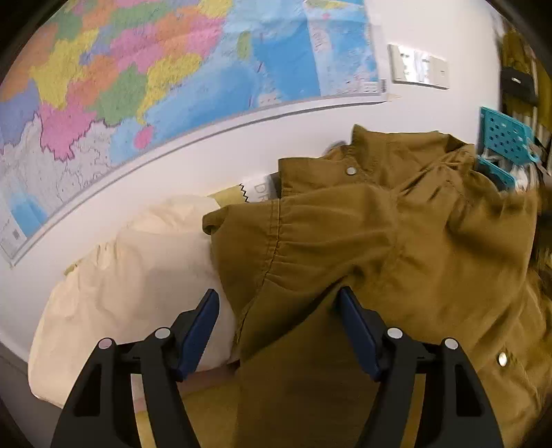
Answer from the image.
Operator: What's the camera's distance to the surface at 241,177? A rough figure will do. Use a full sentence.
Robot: Measured from the camera, the surface at 241,177 is 0.32 m away.
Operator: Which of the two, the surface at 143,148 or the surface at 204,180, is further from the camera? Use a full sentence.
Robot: Looking at the surface at 143,148 and the surface at 204,180, the one further back is the surface at 204,180.
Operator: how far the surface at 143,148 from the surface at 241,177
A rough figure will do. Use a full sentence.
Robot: The surface at 241,177 lies at a distance from the surface at 143,148 of about 0.16 m.
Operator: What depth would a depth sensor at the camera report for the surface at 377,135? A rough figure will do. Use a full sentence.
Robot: The distance between the lens and the surface at 377,135 is 0.26 m.
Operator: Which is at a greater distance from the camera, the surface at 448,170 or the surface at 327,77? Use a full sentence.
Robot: Out of the surface at 448,170 and the surface at 327,77, the one further from the camera is the surface at 327,77.
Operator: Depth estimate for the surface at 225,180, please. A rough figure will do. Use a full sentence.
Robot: The surface at 225,180 sits 0.32 m from the camera.
